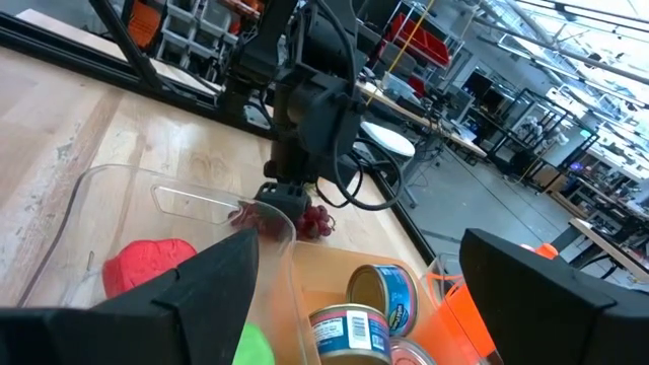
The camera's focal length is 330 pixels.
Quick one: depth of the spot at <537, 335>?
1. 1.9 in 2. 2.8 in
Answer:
2.
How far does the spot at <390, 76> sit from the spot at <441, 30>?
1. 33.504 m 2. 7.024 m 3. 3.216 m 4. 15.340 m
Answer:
3.
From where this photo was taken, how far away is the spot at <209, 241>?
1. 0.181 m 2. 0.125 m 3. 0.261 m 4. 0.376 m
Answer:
4.
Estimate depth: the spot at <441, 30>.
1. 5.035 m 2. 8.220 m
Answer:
1.
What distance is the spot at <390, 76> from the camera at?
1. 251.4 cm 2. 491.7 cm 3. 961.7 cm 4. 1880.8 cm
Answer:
1.
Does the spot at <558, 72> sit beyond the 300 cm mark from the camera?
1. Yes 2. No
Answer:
1.
